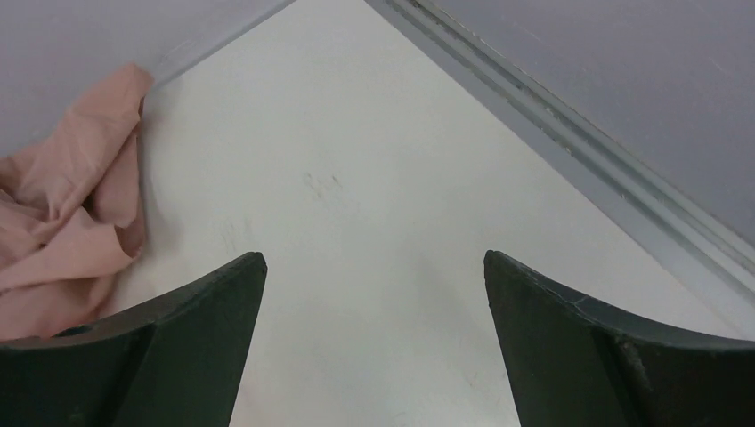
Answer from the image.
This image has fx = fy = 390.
Report the distance the pink cloth at column 71, row 220 lies ahead of the fingertips along the gripper's heading. A rough figure will do.
0.12m
To grab the pink cloth at column 71, row 220, do I steer left or right?
left
